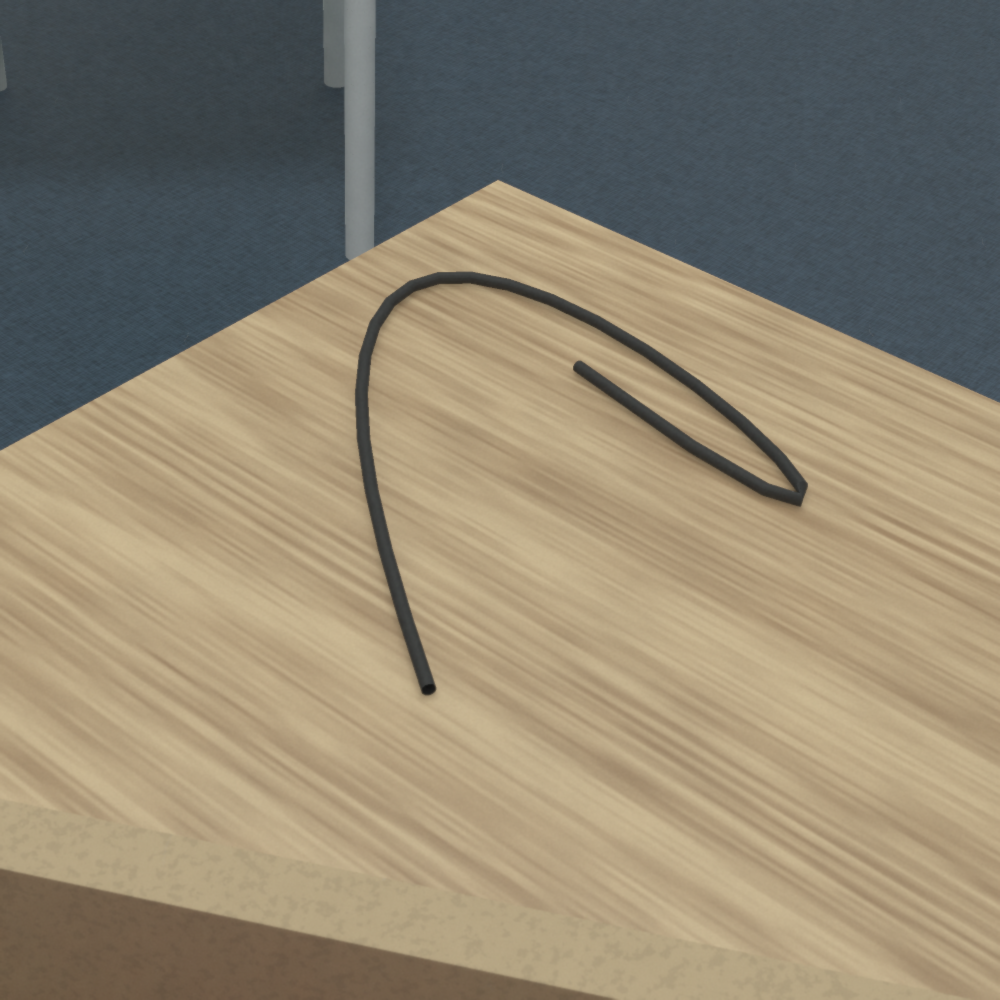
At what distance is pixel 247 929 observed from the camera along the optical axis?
257 mm

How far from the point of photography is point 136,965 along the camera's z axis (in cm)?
26.9

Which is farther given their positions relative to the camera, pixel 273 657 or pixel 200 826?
pixel 273 657

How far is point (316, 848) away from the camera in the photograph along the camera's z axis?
364 millimetres

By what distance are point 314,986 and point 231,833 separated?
10.7 centimetres

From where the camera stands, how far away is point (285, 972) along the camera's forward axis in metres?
0.262

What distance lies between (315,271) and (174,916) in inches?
60.45

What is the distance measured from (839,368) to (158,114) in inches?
63.53

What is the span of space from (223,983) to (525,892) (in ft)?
0.334

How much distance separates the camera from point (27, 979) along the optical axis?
0.909 feet

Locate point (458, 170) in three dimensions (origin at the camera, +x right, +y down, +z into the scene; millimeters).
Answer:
(-44, -349, 1935)

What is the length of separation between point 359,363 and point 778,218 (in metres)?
1.455

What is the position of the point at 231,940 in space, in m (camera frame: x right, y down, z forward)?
(-0.038, 0.063, 0.260)

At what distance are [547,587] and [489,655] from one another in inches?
1.08

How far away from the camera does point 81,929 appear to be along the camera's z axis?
0.266 metres

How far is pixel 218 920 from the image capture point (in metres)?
0.258

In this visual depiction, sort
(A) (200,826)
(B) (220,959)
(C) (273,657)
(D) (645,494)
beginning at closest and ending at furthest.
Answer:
(B) (220,959)
(A) (200,826)
(C) (273,657)
(D) (645,494)

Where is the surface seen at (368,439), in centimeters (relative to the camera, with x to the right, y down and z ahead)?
(-3.3, -1.5, 46.6)

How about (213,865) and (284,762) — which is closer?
(213,865)

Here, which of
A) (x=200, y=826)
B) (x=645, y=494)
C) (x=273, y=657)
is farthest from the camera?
(x=645, y=494)

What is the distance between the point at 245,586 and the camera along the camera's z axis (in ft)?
1.392

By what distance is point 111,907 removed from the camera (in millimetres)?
261
